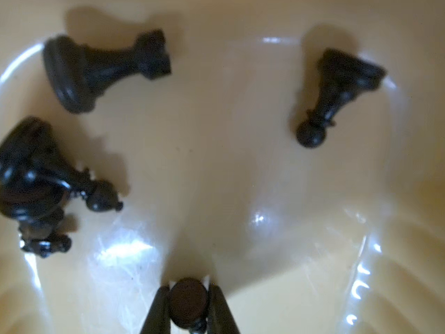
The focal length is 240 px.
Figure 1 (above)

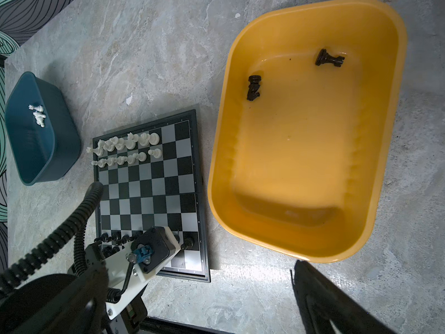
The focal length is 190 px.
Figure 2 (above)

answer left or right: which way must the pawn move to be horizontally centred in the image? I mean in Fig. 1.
left

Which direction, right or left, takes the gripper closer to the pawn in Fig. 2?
left

